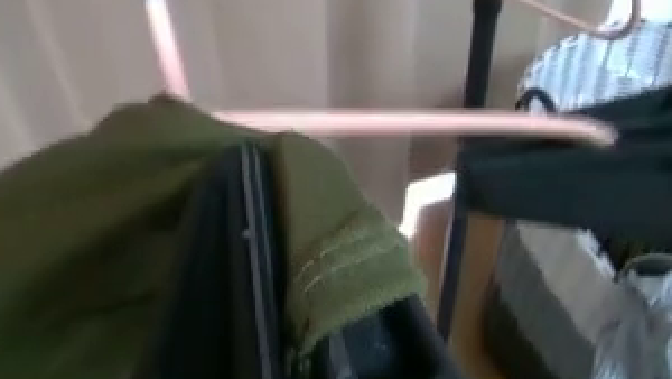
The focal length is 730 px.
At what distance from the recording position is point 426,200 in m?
1.407

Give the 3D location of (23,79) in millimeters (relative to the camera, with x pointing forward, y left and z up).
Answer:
(686, 308, 110)

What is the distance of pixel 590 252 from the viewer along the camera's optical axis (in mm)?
856

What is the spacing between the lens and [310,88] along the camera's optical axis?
3.330 feet

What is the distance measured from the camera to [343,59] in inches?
40.77

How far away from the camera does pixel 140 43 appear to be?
0.776 m

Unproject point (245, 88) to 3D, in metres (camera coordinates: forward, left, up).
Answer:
(0.941, 0.121, 0.131)

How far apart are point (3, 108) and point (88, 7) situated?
0.131 meters

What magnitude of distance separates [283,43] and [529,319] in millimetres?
507

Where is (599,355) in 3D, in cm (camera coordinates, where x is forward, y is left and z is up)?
(85.3, -27.8, -17.9)

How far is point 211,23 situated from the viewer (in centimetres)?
84.3

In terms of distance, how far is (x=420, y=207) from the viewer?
140.3cm

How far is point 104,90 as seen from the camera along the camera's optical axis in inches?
30.73

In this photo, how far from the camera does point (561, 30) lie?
4.772 ft
